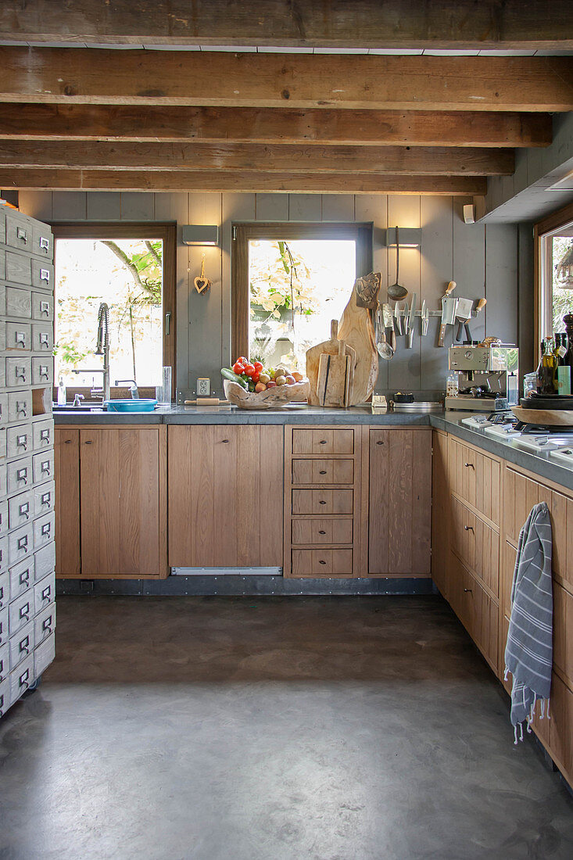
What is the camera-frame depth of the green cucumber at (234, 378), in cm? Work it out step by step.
Opposite edges: (220, 370), (248, 384)
True size across the view ~ 18.4 cm
Size in the image = sqrt((248 - 220)**2 + (384 - 370)**2) = 31 px
Focal length ~ 650 px
Distance = focal length * true size / size in the image = 650 * 18.4 / 31 = 385.8 cm
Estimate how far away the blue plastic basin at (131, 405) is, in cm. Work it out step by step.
Opposite edges: (106, 406), (156, 405)
True size across the view ~ 27.7 cm
Size in the image = sqrt((156 - 106)**2 + (406 - 405)**2) = 50 px
Distance = focal length * true size / size in the image = 650 * 27.7 / 50 = 360.1 cm
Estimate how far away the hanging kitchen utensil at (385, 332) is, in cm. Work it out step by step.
Opposite edges: (383, 303), (386, 360)
True size across the view ~ 34.8 cm
Size in the image = sqrt((386 - 383)**2 + (360 - 303)**2) = 57 px
Distance = focal length * true size / size in the image = 650 * 34.8 / 57 = 396.8 cm
